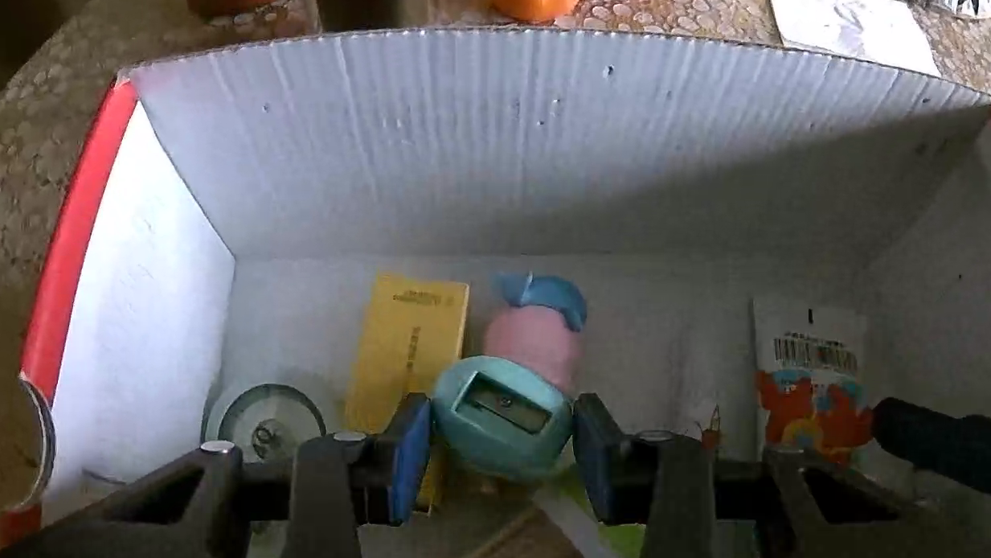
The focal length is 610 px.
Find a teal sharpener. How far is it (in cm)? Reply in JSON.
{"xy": [501, 416], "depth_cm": 14.2}
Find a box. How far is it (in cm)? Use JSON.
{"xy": [242, 198], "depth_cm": 18.6}
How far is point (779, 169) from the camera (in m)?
0.182
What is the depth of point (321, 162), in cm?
17.3
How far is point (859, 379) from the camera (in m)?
0.196
